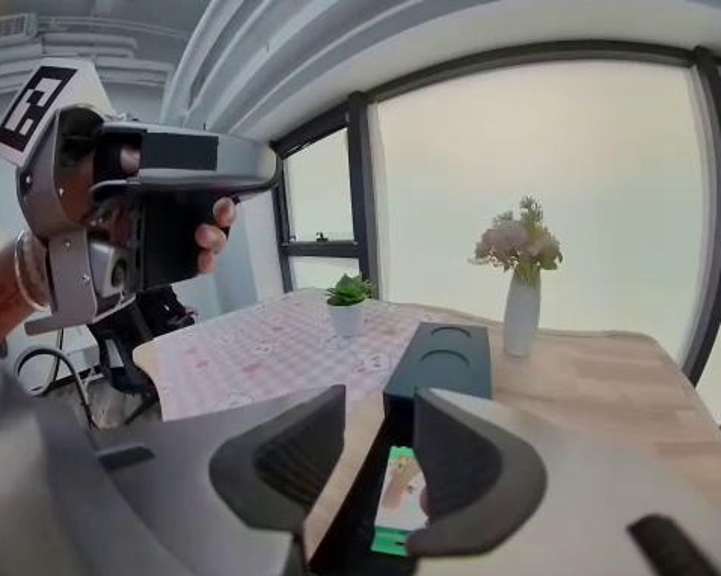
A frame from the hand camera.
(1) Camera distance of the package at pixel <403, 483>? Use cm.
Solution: about 20.9 cm
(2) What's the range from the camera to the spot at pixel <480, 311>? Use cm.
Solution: about 103.9 cm
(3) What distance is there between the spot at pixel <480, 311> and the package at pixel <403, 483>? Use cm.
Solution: about 100.0 cm
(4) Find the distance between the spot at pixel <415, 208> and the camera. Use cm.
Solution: about 111.7 cm
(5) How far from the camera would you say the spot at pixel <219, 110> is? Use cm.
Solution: about 129.5 cm
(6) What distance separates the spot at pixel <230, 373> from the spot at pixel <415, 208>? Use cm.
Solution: about 105.9 cm
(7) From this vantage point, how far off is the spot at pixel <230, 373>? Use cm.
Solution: about 48.4 cm
